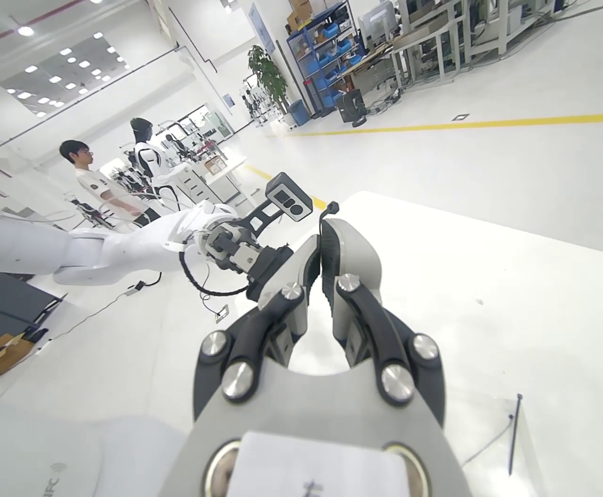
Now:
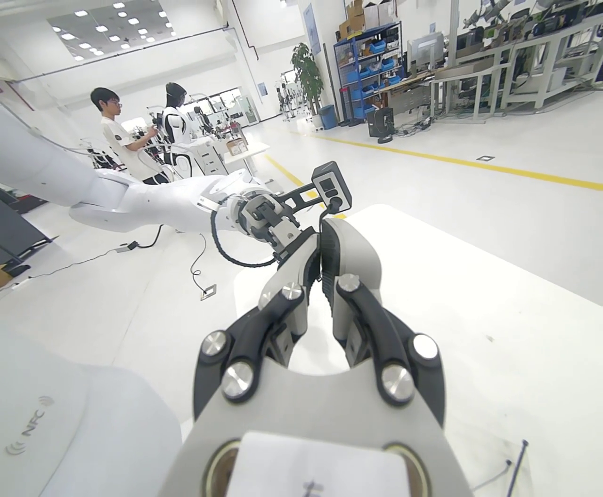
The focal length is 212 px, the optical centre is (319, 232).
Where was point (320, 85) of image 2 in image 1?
[283, 83]
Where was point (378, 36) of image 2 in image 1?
[328, 20]
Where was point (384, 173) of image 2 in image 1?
[365, 156]
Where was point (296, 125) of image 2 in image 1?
[270, 128]
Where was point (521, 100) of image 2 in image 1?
[484, 49]
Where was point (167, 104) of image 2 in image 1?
[137, 140]
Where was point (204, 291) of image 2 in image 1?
[217, 313]
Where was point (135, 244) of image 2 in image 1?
[142, 284]
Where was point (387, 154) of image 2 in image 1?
[365, 136]
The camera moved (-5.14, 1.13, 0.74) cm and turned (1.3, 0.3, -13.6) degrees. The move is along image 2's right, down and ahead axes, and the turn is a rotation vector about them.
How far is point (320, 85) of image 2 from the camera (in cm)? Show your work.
In image 1: (283, 83)
Lens distortion: small
Corrected for the turn = (283, 83) rotated by (-1.3, -0.3, 13.6) degrees = (317, 86)
Parallax in x = 317 - 320 = -3 px, too small to triangulate
Depth ~ 461.5 cm
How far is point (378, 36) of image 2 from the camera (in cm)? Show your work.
In image 1: (328, 20)
Lens distortion: small
Corrected for the turn = (328, 20) rotated by (-1.3, -0.3, 13.6) degrees = (375, 37)
Parallax in x = 375 - 378 = -3 px, too small to triangulate
Depth ~ 395.2 cm
